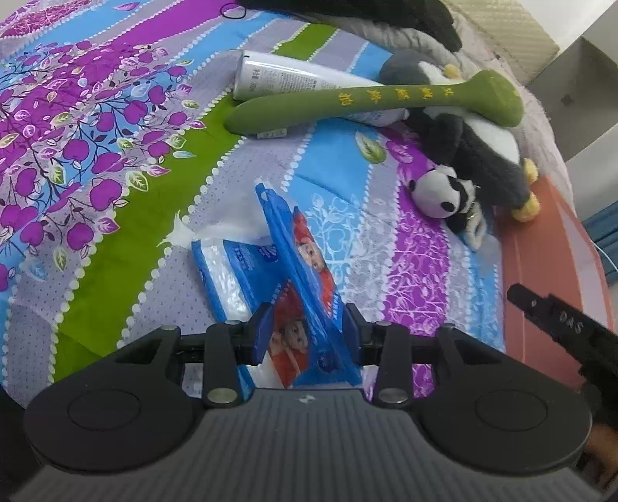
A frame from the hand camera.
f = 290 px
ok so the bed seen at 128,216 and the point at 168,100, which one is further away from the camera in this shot the point at 168,100
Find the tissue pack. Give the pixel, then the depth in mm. 247,270, 188 millimeters
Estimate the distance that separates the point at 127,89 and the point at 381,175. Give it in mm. 290 millimeters
